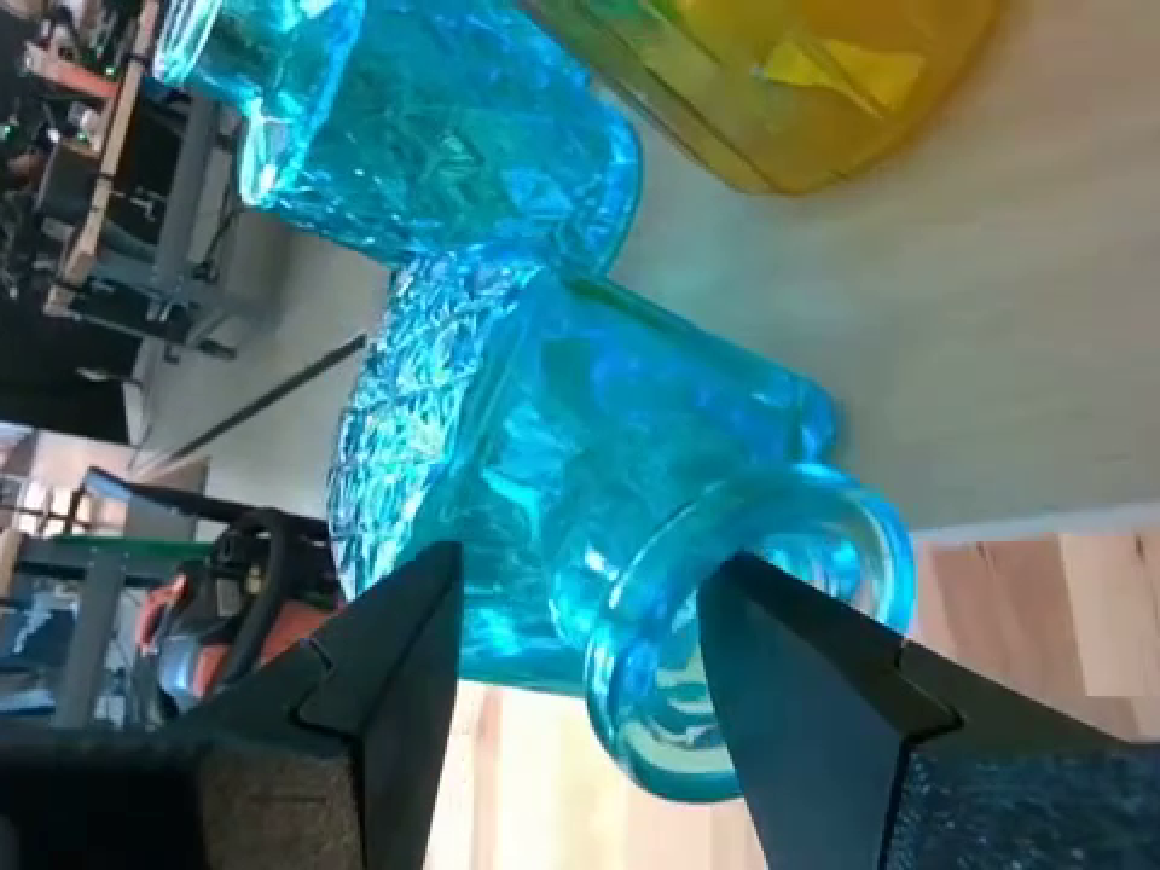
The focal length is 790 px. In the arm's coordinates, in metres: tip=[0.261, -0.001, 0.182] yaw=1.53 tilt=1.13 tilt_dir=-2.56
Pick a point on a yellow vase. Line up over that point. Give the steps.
Yellow vase: pixel (789, 85)
Where the gripper would land: (589, 578)
Gap right in the image ≈ 0.037 m
Gap up in the image ≈ 0.077 m
Image right, in the arm's axes = (cos(yaw), sin(yaw)) = (cos(1.53), sin(1.53)) = (0.041, 0.999)
Image up, in the arm's axes = (-sin(yaw), cos(yaw)) = (-0.999, 0.041)
Move = gap right × image right + gap up × image up = 0.037 × (0.041, 0.999) + 0.077 × (-0.999, 0.041) = (-0.075, 0.040) m
New position = tip + move = (0.261, -0.001) + (-0.075, 0.040) = (0.186, 0.039) m
Length of the move = √((-0.075)² + 0.040²) = 0.085 m
Lined up already (within 0.02 m)? 0.085 ≥ 0.02, so no
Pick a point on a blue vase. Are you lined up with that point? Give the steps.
Blue vase: pixel (573, 438)
Where the gripper would land: (589, 578)
Gap right in the image ≈ 0.004 m
Gap up in the image ≈ 0.018 m
Image right, in the arm's axes = (cos(yaw), sin(yaw)) = (cos(1.53), sin(1.53)) = (0.041, 0.999)
Image up, in the arm's axes = (-sin(yaw), cos(yaw)) = (-0.999, 0.041)
Move = gap right × image right + gap up × image up = 0.004 × (0.041, 0.999) + 0.018 × (-0.999, 0.041) = (-0.018, 0.005) m
New position = tip + move = (0.261, -0.001) + (-0.018, 0.005) = (0.243, 0.004) m
Length of the move = √((-0.018)² + 0.005²) = 0.019 m
Lined up (within 0.02 m)? 0.019 < 0.02, so yes
